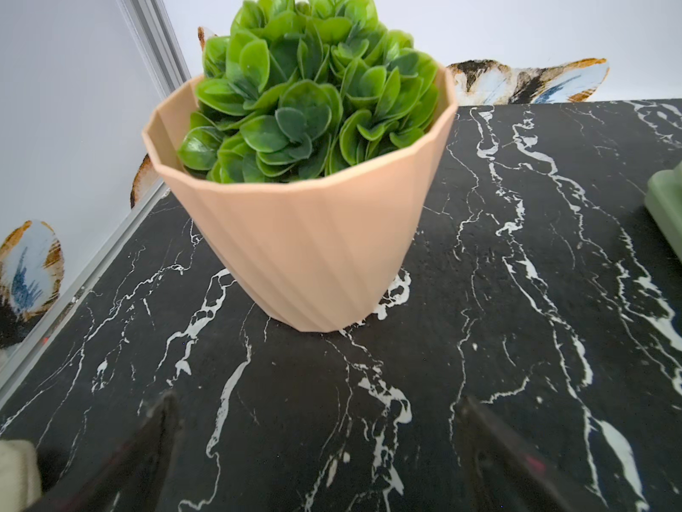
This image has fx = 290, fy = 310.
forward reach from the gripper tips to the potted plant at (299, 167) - 6.2 cm.
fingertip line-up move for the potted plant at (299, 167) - Left by 0.8 cm, up by 6.2 cm.
